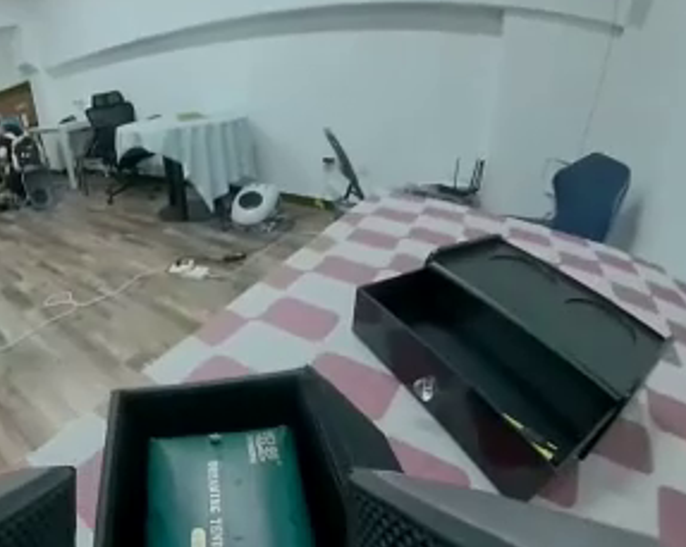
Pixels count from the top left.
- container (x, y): column 211, row 400
